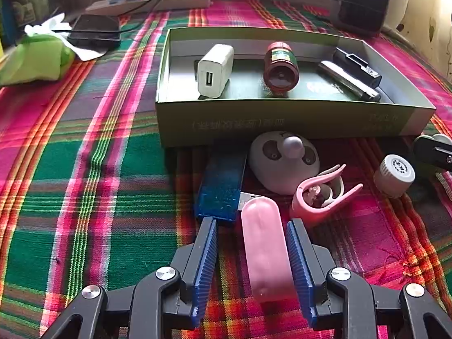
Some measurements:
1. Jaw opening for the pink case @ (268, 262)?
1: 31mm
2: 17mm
2: 17mm
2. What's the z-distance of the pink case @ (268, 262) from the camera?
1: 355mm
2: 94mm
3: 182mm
2: 94mm
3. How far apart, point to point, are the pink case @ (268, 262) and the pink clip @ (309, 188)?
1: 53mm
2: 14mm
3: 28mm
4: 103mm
1: 53mm
